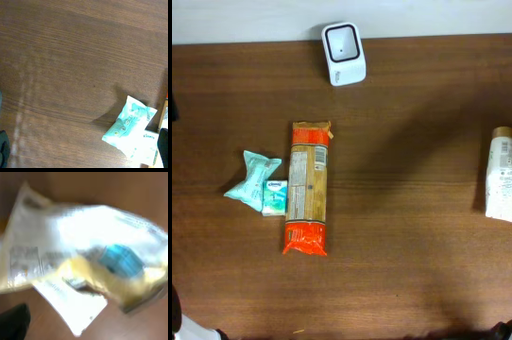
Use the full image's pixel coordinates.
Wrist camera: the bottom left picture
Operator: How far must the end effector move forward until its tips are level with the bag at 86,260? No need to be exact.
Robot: around 9 cm
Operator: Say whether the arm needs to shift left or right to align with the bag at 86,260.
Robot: left
